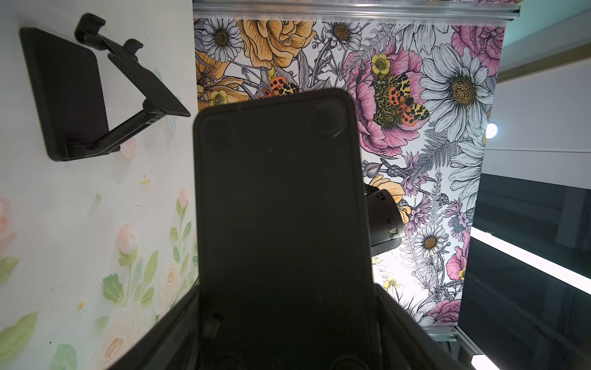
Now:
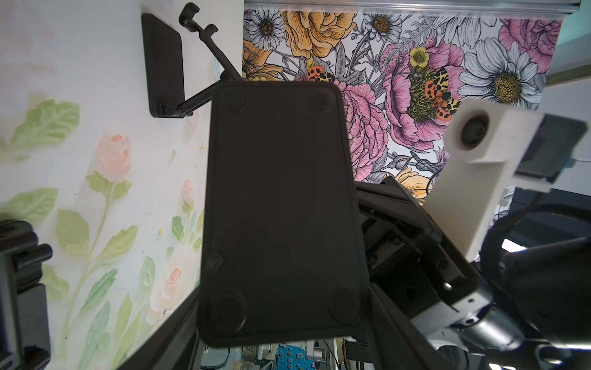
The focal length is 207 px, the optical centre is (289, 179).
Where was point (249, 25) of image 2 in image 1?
[202, 35]
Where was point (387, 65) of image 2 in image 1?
[350, 73]
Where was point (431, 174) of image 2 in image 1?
[402, 179]
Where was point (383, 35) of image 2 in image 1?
[344, 43]
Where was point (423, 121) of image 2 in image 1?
[389, 127]
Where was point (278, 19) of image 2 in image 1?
[233, 28]
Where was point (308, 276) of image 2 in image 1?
moved
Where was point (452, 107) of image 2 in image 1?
[416, 112]
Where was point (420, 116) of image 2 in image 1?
[386, 123]
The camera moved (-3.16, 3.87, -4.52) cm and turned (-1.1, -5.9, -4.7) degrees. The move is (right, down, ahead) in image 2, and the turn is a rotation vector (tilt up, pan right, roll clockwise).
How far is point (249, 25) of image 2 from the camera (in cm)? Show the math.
Same point in image 1: (202, 35)
Lens distortion: small, but non-square pixels can throw off triangulation
Depth ~ 66.2 cm
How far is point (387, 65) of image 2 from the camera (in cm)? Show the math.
Same point in image 1: (350, 73)
Lens distortion: small, but non-square pixels can throw off triangulation
Depth ~ 66.2 cm
